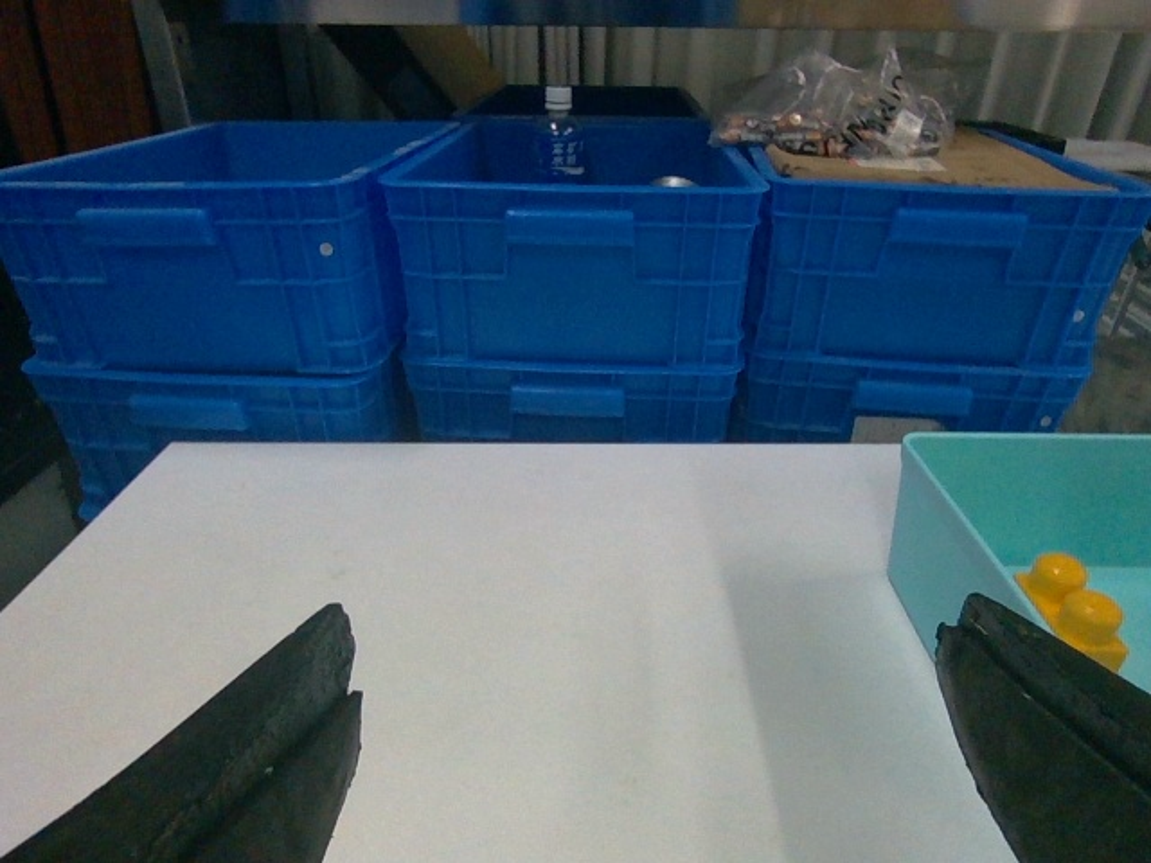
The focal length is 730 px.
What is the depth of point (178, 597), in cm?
46.8
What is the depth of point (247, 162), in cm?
89.2
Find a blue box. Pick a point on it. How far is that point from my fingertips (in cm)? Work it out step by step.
Where the fingertips would meet: pixel (656, 614), depth ≈ 10.0 cm
Blue box: pixel (608, 270), depth ≈ 61.1 cm
Forward = object depth - fingertip depth = 61.1 - 10.0 = 51.1 cm
Right of the fingertips ≈ 0.5 cm
Down from the fingertips ≈ -17.4 cm
Total distance = √(forward² + right² + down²) = √(51.1² + 0.5² + (-17.4)²) = 54.0 cm
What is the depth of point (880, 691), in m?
0.403
